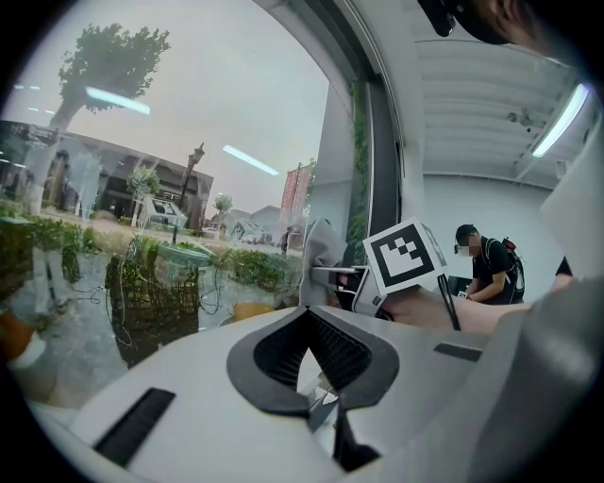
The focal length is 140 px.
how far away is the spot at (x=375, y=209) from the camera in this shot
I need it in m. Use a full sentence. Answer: The spot at (x=375, y=209) lies at roughly 0.638 m from the camera.
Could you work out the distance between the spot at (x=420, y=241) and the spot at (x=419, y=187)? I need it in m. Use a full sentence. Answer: Taking depth into account, the spot at (x=420, y=241) and the spot at (x=419, y=187) are 1.713 m apart.
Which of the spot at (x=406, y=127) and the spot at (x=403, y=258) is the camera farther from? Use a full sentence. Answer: Between the spot at (x=406, y=127) and the spot at (x=403, y=258), the greater distance from the camera belongs to the spot at (x=406, y=127).
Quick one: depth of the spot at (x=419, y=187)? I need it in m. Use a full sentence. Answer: The spot at (x=419, y=187) appears at a camera distance of 1.257 m.
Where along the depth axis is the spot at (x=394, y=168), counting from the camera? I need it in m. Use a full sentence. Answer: The spot at (x=394, y=168) appears at a camera distance of 0.628 m.
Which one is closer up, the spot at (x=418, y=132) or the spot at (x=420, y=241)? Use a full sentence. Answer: Out of the spot at (x=418, y=132) and the spot at (x=420, y=241), closest to the camera is the spot at (x=420, y=241).
